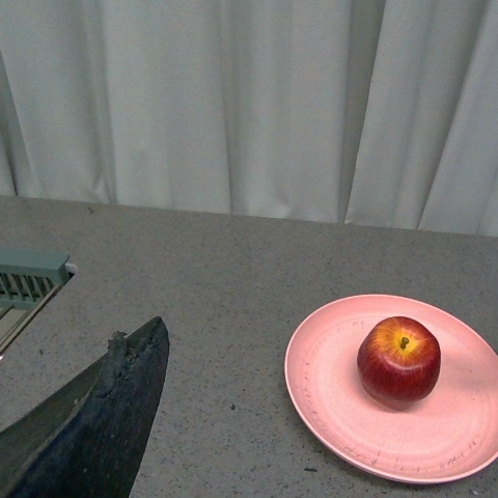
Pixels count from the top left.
Question: Relative to the gripper in the camera image, which side does the apple leave unoccupied, right or left?
Answer: left

Question: Would the horizontal pixel coordinate of the centre be larger than that of the apple?
Answer: no

Question: Which way must the camera pan, left or right, for the plate at [454, 431] to leave the frame without ever passing the middle?
Answer: left

